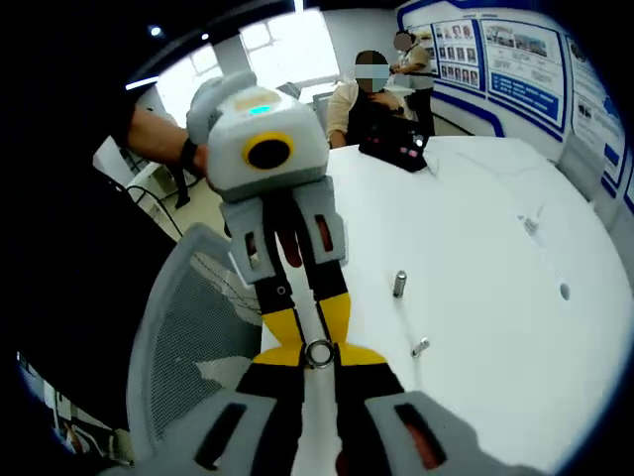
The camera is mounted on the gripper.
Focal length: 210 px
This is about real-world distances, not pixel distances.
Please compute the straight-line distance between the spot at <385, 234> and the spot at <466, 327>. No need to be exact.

22 cm.

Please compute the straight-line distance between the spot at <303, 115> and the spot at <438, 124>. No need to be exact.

356 cm.

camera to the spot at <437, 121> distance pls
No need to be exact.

259 cm.

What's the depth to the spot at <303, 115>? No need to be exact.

9 cm.

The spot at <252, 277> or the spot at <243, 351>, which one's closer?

The spot at <252, 277>.

